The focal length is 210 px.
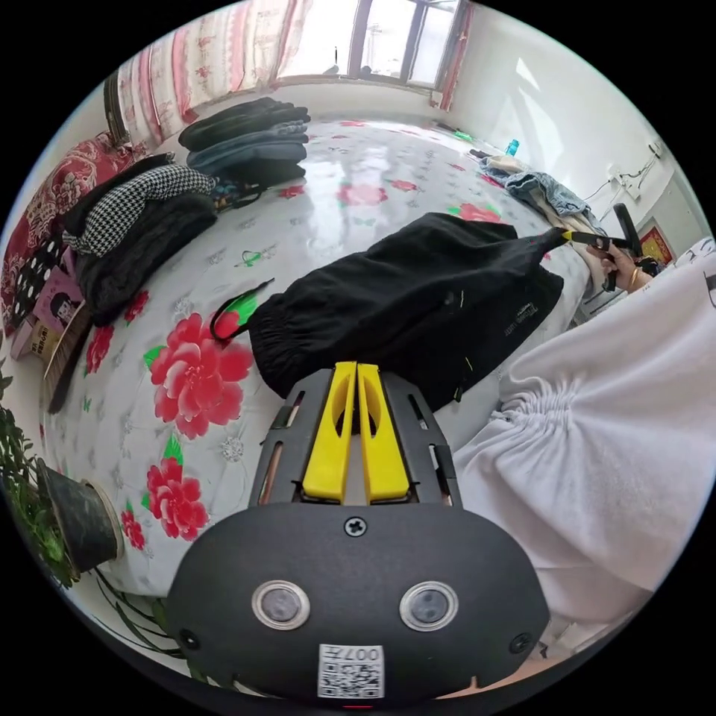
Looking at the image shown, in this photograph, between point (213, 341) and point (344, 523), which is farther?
point (213, 341)

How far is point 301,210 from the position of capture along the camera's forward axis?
1.505 ft

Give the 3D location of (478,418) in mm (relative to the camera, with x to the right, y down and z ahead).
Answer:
(189, 89, 298)

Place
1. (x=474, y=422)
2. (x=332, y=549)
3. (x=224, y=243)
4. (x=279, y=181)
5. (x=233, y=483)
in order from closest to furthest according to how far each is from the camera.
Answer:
1. (x=332, y=549)
2. (x=233, y=483)
3. (x=474, y=422)
4. (x=224, y=243)
5. (x=279, y=181)

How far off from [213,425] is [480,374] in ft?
1.454

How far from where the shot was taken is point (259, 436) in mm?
274

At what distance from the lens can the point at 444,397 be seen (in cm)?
29.8

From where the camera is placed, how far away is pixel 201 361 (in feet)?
0.990

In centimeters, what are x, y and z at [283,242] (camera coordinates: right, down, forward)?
(-17.6, -27.4, 40.9)

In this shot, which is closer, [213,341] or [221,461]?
[221,461]

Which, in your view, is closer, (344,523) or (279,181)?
(344,523)

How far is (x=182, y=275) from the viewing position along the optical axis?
0.363 meters

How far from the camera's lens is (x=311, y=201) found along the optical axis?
47.9cm

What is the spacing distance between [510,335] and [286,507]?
17.40 inches

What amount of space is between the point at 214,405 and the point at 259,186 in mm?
676

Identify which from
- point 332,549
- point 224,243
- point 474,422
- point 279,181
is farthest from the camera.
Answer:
point 279,181

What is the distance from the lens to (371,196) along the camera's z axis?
50.5 centimetres

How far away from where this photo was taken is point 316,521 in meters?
0.047

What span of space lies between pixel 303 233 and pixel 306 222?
1.92 inches

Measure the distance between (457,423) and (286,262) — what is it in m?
0.436

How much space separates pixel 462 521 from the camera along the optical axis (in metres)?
0.046

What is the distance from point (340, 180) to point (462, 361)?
68.9 centimetres

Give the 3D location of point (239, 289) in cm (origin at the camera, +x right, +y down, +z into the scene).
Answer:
(-23.8, -14.4, 35.6)
